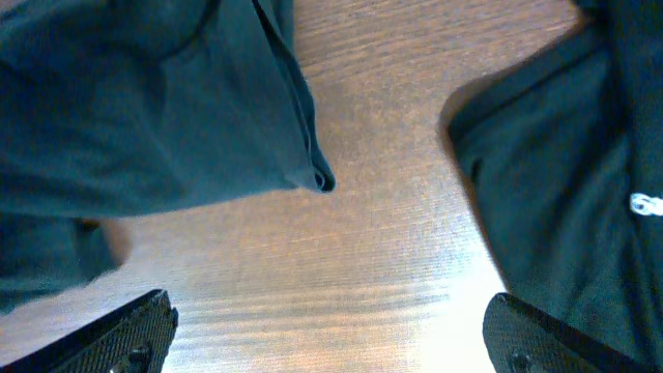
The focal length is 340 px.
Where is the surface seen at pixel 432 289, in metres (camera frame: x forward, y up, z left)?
(0.225, -0.070, -0.070)

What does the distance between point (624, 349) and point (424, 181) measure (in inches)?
6.35

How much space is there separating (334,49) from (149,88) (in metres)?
0.122

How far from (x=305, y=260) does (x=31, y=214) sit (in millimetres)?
194

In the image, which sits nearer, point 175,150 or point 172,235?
point 175,150

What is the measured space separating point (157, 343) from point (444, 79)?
0.201m

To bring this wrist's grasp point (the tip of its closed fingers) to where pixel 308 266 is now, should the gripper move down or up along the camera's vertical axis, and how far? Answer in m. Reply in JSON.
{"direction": "down", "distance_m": 0.022}

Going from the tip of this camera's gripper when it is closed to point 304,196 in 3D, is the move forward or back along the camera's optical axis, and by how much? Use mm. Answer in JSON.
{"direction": "forward", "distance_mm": 136}

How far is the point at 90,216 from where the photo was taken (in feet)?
0.763

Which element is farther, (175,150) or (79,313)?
(79,313)

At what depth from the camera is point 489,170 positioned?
0.667 feet

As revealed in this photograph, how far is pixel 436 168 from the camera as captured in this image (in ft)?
0.711

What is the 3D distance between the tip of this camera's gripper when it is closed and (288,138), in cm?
11.5

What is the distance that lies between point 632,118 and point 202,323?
305 millimetres

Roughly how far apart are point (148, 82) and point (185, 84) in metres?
0.028

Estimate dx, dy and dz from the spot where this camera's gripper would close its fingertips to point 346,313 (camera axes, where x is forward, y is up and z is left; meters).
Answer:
(0.141, -0.055, -0.013)

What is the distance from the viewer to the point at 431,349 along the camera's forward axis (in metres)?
0.230

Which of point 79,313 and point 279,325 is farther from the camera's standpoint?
point 79,313

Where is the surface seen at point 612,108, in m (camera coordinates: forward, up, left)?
(0.189, 0.044, -0.161)

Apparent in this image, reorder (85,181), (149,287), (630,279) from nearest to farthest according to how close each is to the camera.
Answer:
(630,279), (85,181), (149,287)

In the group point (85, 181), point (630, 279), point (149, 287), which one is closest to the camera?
point (630, 279)

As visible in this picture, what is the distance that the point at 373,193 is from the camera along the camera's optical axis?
0.735ft

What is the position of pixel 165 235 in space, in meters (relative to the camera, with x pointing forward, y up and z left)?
(0.249, -0.037, 0.121)

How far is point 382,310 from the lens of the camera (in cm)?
23.1

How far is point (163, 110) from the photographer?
0.215m

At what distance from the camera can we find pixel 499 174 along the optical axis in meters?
0.203

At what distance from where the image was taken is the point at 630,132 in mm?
183
